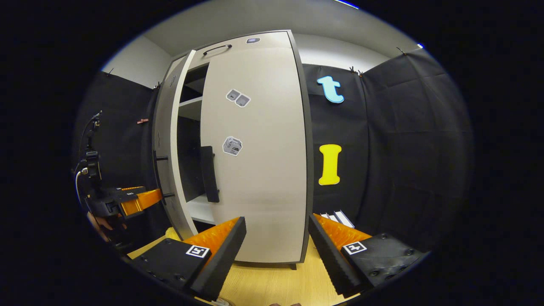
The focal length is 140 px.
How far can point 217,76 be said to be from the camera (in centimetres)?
29.5

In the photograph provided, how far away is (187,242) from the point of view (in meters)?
0.073

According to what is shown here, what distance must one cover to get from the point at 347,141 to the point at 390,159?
36.2cm

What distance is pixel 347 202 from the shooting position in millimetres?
915

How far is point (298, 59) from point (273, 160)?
32.1 cm

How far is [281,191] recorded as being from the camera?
305 millimetres

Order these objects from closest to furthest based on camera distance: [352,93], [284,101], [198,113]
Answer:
[284,101], [198,113], [352,93]

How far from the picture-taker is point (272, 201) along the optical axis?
1.011ft

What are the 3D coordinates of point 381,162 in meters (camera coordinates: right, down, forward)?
(0.772, 0.050, 0.754)

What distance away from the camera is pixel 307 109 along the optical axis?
0.292 meters

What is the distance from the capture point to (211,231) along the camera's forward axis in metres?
0.101

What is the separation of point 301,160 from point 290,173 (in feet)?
0.136

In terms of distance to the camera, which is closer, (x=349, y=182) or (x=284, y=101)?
(x=284, y=101)

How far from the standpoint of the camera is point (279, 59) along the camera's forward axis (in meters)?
0.285

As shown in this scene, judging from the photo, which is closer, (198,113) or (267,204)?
(267,204)

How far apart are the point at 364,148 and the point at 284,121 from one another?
0.883m

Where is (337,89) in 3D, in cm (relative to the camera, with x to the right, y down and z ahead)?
(50.0, -58.8, 86.3)

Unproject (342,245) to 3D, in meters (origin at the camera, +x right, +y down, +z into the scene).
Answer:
(0.051, 0.074, 0.071)

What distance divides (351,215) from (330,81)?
49.56 inches

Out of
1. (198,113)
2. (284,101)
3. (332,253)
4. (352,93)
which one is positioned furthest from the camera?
(352,93)

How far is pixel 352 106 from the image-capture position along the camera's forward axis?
86.1 centimetres

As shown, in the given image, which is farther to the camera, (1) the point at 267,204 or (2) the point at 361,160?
(2) the point at 361,160

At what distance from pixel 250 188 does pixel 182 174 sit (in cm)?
39.7
